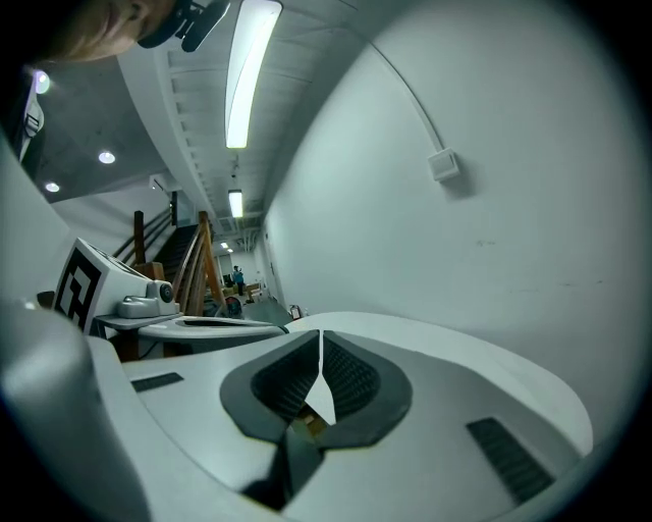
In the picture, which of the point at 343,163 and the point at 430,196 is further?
the point at 343,163

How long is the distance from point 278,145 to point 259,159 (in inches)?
14.89

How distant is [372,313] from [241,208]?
2798mm

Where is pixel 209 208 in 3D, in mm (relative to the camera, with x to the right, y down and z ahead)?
(-2155, -951, 2484)

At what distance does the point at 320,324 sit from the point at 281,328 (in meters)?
0.759

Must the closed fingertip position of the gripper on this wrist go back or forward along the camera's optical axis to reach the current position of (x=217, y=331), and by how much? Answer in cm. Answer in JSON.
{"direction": "back", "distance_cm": 2.3}

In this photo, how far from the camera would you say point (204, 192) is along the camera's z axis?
2059mm

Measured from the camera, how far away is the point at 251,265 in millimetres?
5066

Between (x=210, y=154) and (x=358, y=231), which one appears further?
(x=210, y=154)

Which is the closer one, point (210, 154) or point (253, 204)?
point (210, 154)

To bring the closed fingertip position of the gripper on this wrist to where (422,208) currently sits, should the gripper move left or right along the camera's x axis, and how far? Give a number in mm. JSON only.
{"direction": "right", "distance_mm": 378}

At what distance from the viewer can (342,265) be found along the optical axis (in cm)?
103.9

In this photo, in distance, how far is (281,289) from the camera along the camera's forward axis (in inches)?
124.43

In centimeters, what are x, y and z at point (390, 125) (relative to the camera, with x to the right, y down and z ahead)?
(28.9, -56.2, 50.4)

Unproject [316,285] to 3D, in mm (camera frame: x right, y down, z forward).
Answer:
(-62, 270, 1497)

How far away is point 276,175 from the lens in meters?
2.021

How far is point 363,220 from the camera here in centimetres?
78.9

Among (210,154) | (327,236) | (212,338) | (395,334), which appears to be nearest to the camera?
(212,338)

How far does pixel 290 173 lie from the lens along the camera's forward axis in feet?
5.071

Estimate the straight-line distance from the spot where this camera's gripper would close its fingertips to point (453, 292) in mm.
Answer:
589

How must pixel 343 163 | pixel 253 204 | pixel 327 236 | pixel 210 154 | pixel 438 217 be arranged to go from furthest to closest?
pixel 253 204 → pixel 210 154 → pixel 327 236 → pixel 343 163 → pixel 438 217

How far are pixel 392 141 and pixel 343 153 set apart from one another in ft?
1.119

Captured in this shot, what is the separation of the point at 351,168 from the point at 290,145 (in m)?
1.091

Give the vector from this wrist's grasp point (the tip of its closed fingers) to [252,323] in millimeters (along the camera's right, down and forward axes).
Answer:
(-54, 4, 15)

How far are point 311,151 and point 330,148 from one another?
0.290m

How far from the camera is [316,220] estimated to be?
124.4 cm

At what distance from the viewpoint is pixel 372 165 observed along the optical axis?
25.59 inches
